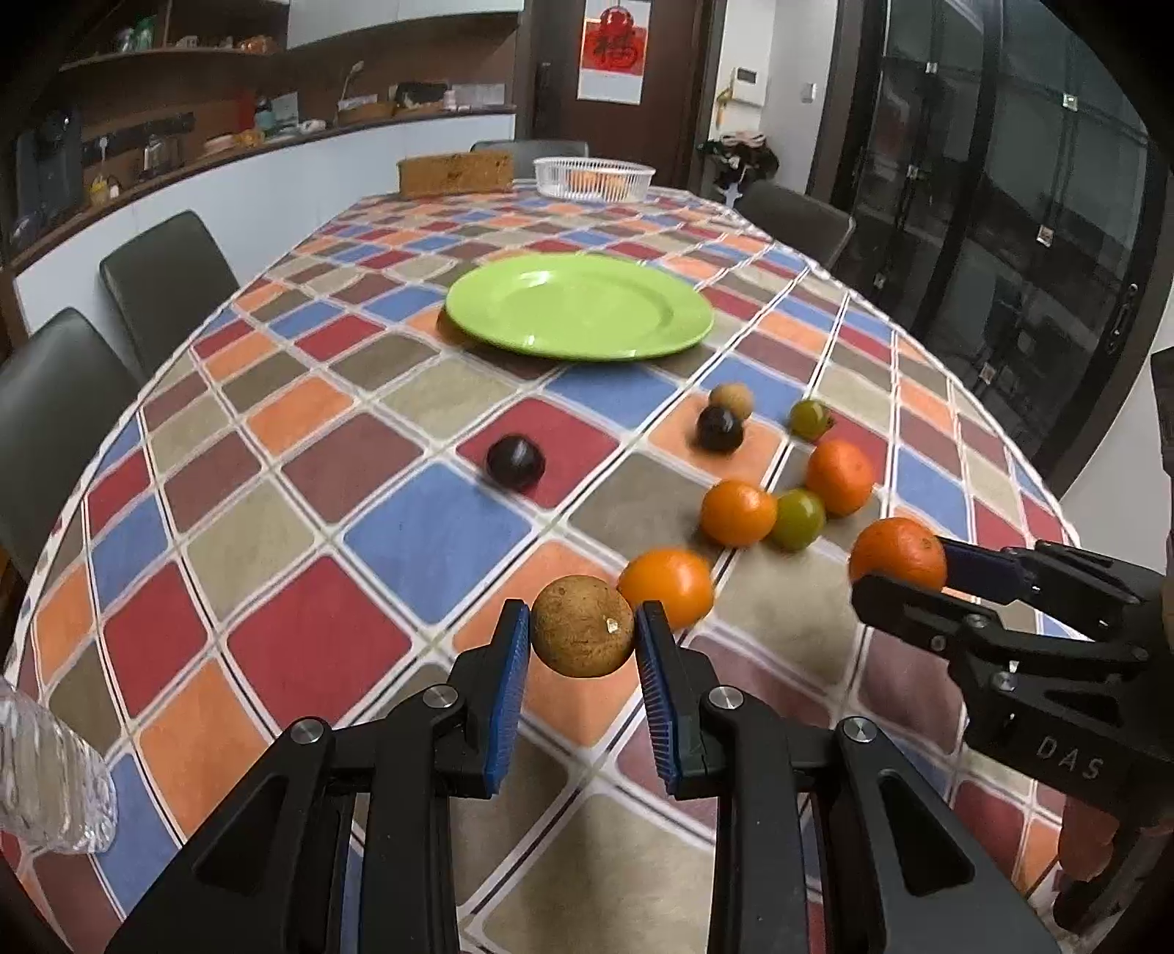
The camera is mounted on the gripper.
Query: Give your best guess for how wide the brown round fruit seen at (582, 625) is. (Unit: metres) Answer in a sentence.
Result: The brown round fruit seen at (582, 625) measures 0.026 metres across.
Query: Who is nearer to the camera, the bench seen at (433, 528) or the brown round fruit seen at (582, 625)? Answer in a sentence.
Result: Between the brown round fruit seen at (582, 625) and the bench seen at (433, 528), the nearer to the camera turns out to be the brown round fruit.
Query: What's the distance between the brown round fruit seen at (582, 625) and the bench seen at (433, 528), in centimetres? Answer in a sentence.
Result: The direct distance between the brown round fruit seen at (582, 625) and the bench seen at (433, 528) works out to 11.8 centimetres.
